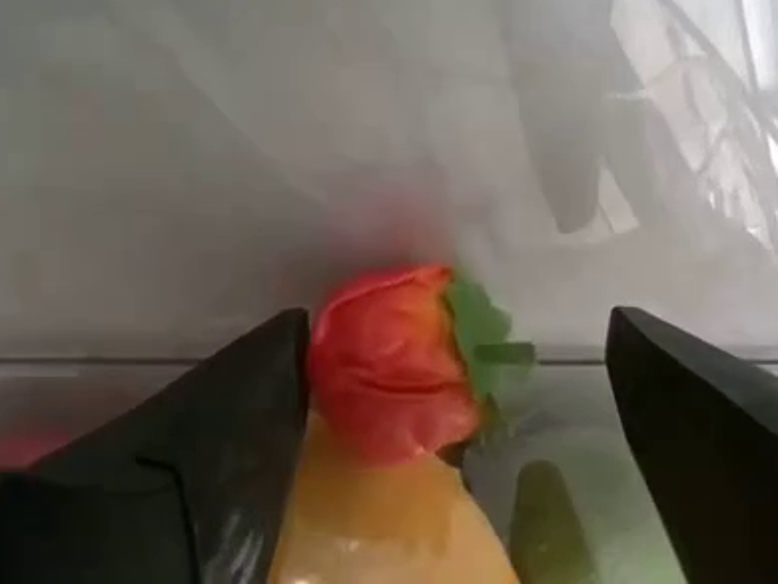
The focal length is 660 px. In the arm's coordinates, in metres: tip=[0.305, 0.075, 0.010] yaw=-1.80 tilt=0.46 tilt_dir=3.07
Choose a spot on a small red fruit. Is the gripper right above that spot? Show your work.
Small red fruit: pixel (389, 363)
Going straight down, the gripper lands at: (465, 341)
Gap right in the picture ≈ -0.012 m
Gap up in the picture ≈ 0.009 m (as if seen from straight overhead; perspective puts the point's pixel below the landing spot)
Picture right, in the arm's axes = (cos(yaw), sin(yaw)) = (cos(-1.80), sin(-1.80)) = (-0.227, -0.974)
Picture up, in the arm's axes = (-sin(yaw), cos(yaw)) = (0.974, -0.227)
Move = gap right × picture right + gap up × picture up = -0.012 × (-0.227, -0.974) + 0.009 × (0.974, -0.227) = (0.011, 0.010) m
New position = tip + move = (0.305, 0.075) + (0.011, 0.010) = (0.316, 0.085) m
Length of the move = √(0.011² + 0.010²) = 0.015 m
Lined up (within 0.02 m)? 0.015 < 0.02, so yes
